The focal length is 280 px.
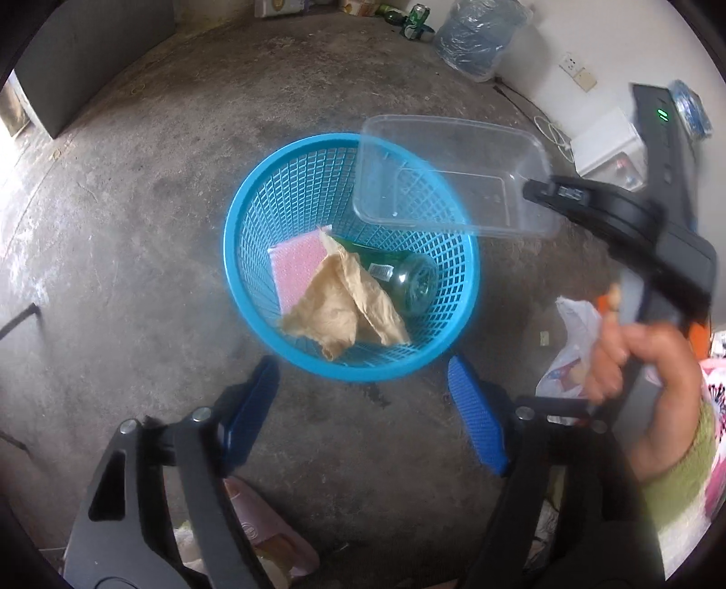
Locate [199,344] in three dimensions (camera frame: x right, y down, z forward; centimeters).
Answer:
(-25.5, 8.7, 37.2)

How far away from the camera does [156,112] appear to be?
1.360 ft

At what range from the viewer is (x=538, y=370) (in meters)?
0.55

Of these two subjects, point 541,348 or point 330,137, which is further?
point 541,348

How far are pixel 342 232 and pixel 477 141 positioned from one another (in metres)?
0.25

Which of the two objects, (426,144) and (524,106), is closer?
(426,144)

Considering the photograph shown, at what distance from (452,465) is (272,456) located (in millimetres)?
332

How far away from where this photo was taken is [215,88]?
0.47 m

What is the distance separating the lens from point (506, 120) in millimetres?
748

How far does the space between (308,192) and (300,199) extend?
0.044ft

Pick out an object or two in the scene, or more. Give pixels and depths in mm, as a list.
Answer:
- pink sponge (292, 267): 264 mm
- green bottle (409, 283): 288 mm
- concrete floor (135, 204): 374 mm
- basket (253, 190): 235 mm

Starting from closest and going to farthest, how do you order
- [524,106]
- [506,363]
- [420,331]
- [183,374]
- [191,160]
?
[420,331], [183,374], [191,160], [506,363], [524,106]

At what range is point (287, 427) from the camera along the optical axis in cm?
38.3

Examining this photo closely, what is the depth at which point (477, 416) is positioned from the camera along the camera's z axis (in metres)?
0.09

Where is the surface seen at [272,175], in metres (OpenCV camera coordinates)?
(-0.093, -0.113, 0.251)

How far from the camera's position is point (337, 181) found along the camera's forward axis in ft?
1.08

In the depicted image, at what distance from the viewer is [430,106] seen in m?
0.64
